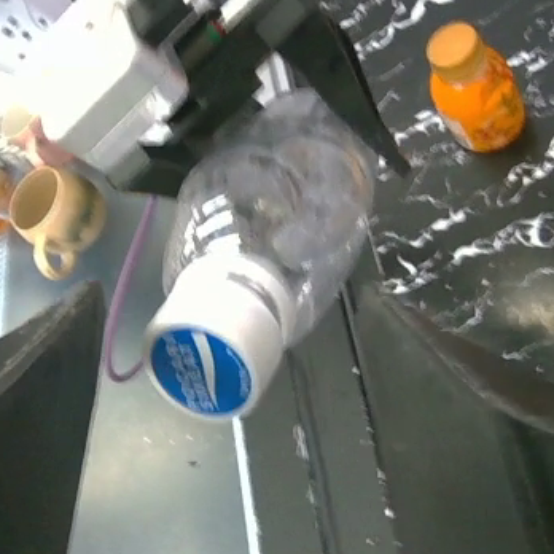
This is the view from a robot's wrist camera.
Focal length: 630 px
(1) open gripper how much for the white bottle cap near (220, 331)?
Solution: I'd say 1.2 inches.
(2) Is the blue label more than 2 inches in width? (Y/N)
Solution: N
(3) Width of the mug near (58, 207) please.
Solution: Around 4.5 inches, I'd say.
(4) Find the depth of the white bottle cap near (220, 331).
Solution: I'd estimate 5.2 inches.
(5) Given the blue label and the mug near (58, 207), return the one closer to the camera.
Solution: The blue label, I think.
